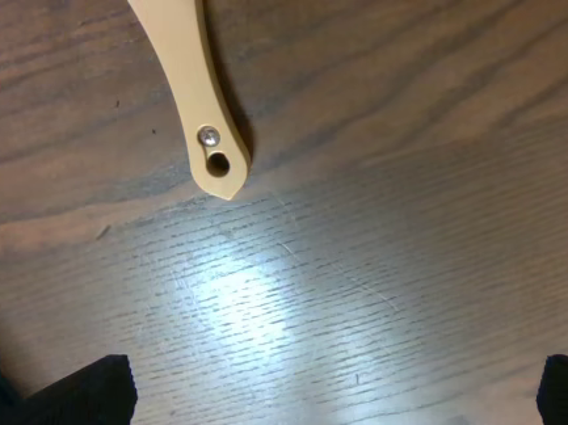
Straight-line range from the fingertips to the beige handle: 15 cm.
